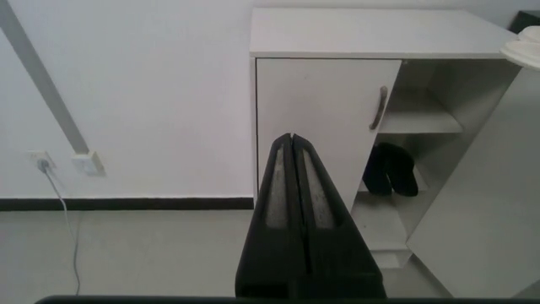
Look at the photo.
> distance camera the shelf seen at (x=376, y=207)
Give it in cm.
~95.4 cm
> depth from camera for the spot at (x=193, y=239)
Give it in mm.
~1002 mm
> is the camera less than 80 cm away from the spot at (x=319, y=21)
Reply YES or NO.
YES
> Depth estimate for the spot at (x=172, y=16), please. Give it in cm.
~62.6 cm
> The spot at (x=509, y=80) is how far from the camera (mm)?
~503 mm
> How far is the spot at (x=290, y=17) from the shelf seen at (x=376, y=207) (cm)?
~69.6 cm
